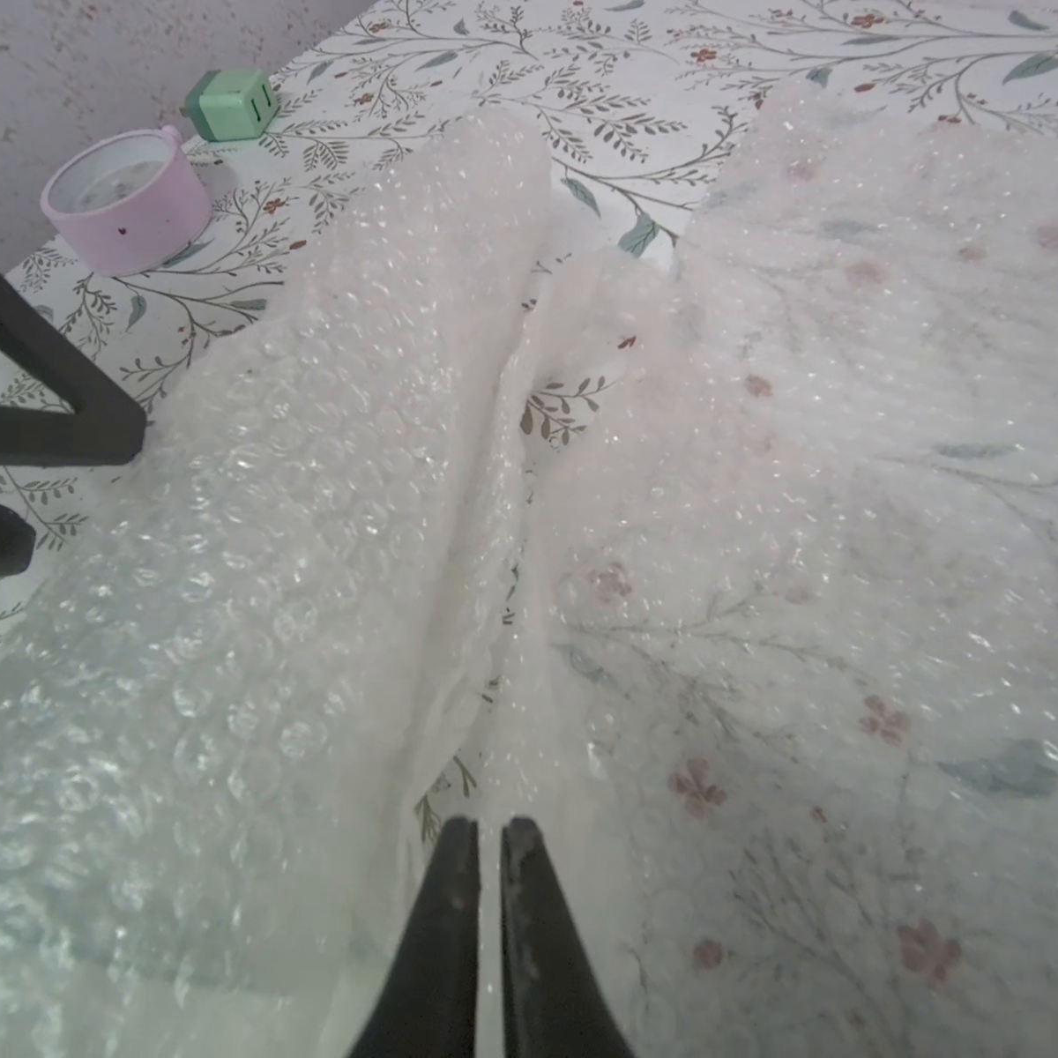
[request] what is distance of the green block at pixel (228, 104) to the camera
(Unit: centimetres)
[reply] The green block at pixel (228, 104) sits about 39.0 cm away.
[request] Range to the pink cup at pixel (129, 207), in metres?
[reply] That's 0.323 m.
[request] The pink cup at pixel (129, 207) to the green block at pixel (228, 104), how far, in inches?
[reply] I get 4.7 in.
